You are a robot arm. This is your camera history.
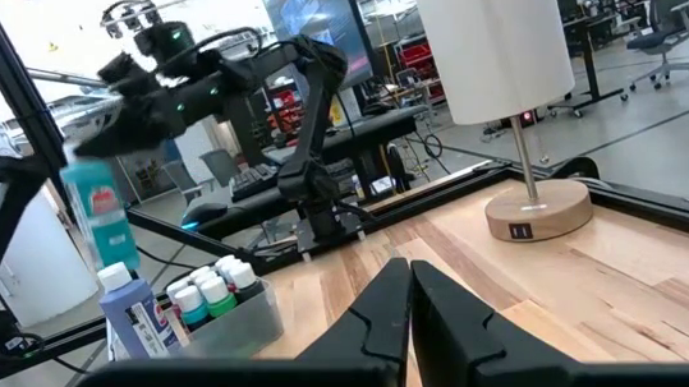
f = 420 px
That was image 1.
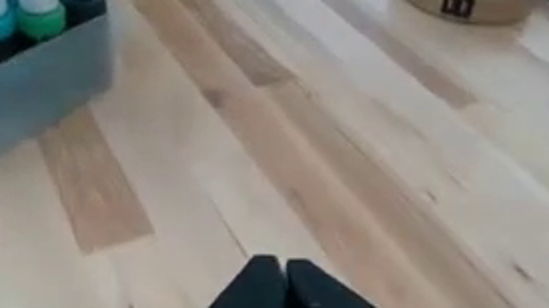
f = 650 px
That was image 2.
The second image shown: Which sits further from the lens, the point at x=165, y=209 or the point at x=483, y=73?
Looks like the point at x=483, y=73.
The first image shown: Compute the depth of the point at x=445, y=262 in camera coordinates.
Close to 0.56 meters.
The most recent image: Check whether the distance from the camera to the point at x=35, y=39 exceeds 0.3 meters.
yes
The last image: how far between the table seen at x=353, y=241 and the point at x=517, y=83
~0.25 meters
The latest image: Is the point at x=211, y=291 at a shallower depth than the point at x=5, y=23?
yes
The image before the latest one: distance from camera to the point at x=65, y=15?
It's about 4.22 meters away.
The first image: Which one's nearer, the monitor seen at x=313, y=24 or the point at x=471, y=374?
the point at x=471, y=374
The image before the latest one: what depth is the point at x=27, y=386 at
The depth is 2.75 meters.
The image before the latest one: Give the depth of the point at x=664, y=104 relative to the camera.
Maybe 3.80 meters.
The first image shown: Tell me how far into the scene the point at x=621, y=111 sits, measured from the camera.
Estimated at 4.08 meters.
